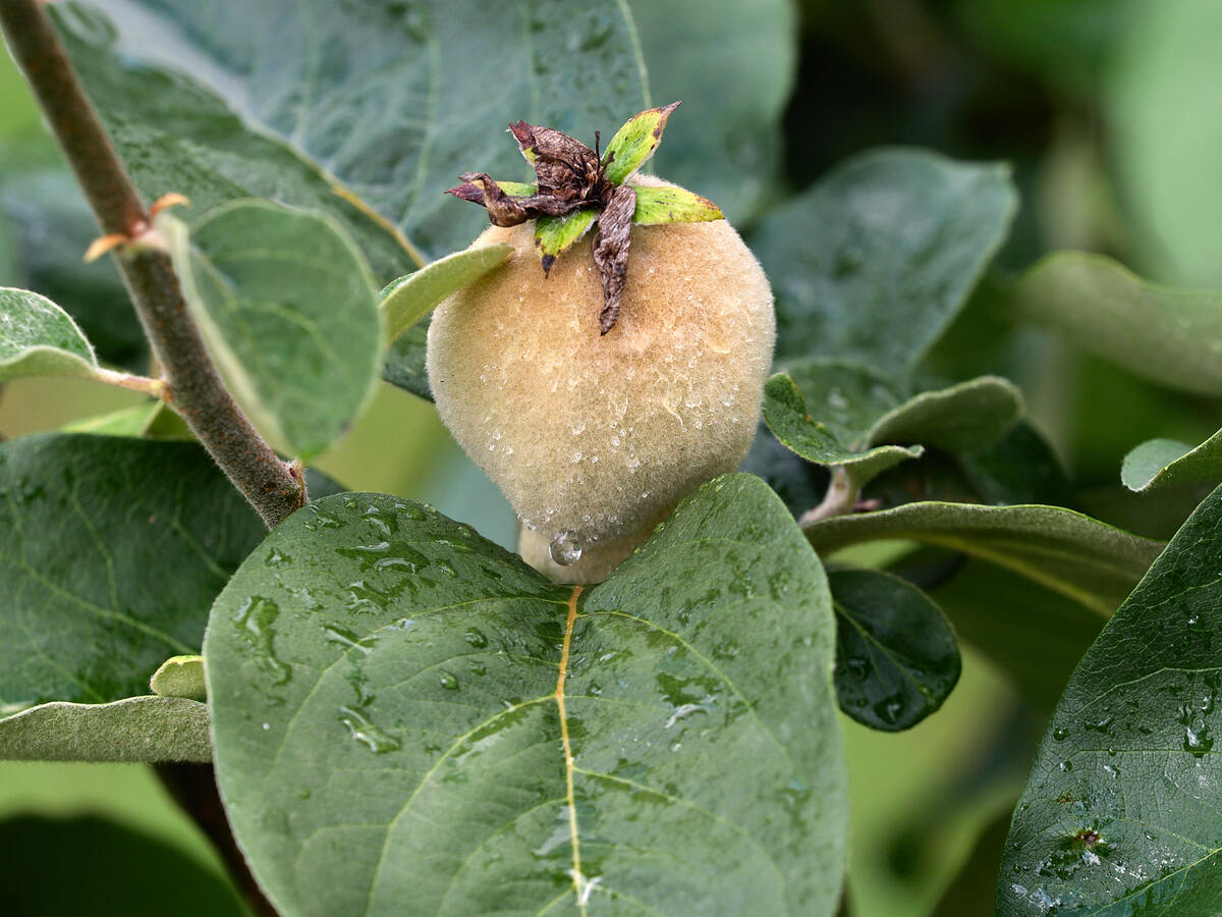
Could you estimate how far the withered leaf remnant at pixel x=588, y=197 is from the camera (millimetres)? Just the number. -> 208
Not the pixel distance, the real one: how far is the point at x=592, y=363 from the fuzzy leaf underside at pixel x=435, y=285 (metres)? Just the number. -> 0.020
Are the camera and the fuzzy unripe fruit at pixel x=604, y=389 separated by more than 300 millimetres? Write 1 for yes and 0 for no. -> 0
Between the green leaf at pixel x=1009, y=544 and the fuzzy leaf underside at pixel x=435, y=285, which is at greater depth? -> green leaf
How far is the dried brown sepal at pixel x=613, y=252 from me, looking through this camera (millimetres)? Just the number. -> 204
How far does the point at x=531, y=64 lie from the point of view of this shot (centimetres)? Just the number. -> 27.4
